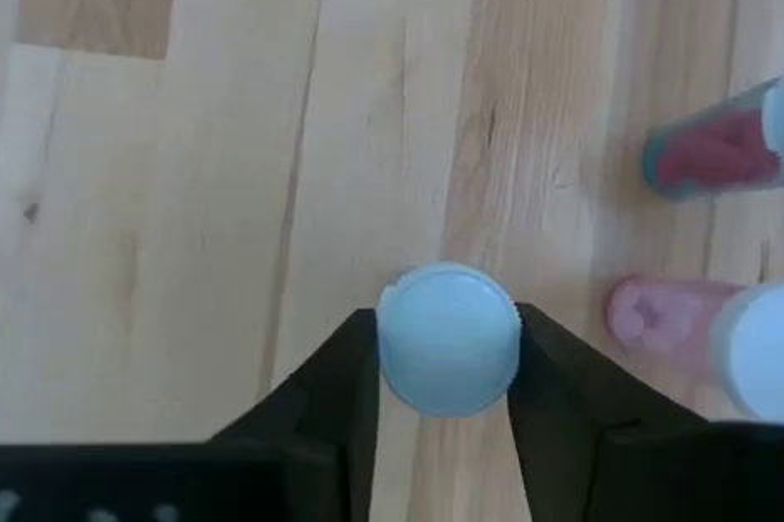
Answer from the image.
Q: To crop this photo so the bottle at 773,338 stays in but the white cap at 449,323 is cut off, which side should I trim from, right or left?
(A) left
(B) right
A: (A)
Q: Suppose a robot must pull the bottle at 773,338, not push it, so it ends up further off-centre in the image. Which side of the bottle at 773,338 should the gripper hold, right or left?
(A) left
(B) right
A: (B)
